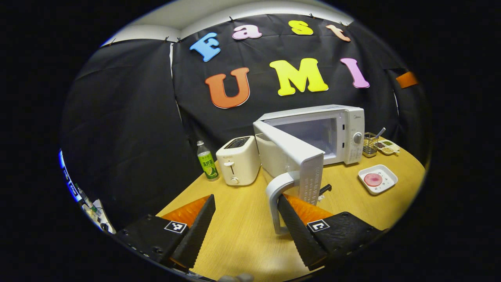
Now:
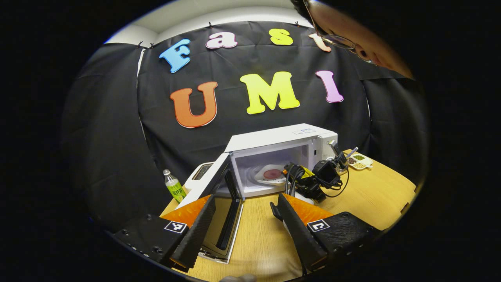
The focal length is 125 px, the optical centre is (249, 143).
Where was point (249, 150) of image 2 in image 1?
[277, 120]
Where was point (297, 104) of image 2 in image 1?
[326, 87]
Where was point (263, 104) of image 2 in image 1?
[293, 86]
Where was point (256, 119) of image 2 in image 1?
[287, 100]
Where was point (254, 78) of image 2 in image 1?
[283, 63]
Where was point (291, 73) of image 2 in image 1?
[316, 60]
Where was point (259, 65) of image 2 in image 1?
[286, 53]
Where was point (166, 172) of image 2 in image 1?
[199, 143]
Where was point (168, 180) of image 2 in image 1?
[200, 152]
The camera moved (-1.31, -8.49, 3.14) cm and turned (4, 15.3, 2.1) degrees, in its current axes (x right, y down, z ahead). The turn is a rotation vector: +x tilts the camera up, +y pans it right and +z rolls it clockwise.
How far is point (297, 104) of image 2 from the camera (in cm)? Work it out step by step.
In image 1: (326, 87)
Lens distortion: too large to triangulate
Depth: about 70.5 cm
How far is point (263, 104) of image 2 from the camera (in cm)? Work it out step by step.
In image 1: (293, 86)
Lens distortion: too large to triangulate
Depth: about 70.4 cm
